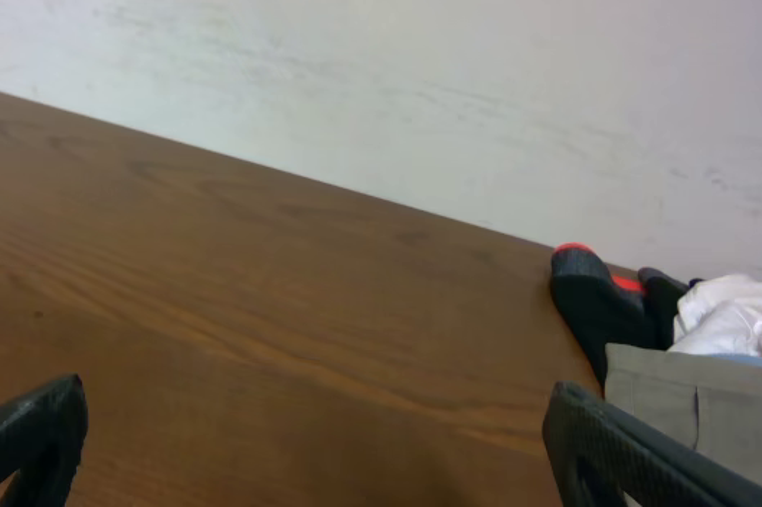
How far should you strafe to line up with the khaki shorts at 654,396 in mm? right: 258 mm
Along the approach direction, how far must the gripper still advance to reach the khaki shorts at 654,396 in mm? around 204 mm
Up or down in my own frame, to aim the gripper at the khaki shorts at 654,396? down
